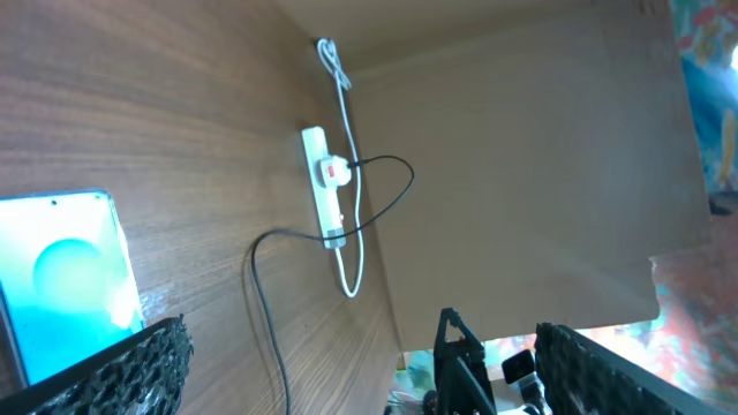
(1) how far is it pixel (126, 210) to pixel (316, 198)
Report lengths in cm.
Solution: 36.4 cm
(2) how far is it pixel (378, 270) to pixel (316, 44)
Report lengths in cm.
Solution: 53.9 cm
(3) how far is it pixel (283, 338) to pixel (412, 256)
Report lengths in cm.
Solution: 59.6 cm
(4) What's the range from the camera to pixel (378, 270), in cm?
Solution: 93.3 cm
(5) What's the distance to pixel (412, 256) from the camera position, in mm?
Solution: 982 mm
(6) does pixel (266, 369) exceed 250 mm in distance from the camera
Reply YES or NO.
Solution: YES
